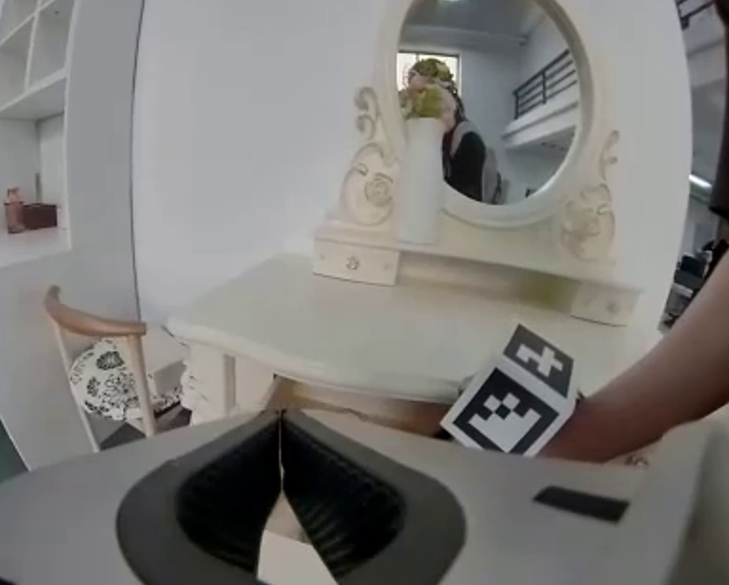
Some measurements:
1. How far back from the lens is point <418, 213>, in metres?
0.554 metres or so.
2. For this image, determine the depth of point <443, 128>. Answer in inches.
Roughly 20.3 inches.
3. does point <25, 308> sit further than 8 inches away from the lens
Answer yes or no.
Yes.
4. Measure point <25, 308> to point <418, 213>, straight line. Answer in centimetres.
Estimated: 97.3 centimetres.
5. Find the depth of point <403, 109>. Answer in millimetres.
Looks like 526 millimetres.
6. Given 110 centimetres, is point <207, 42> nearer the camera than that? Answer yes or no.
Yes.
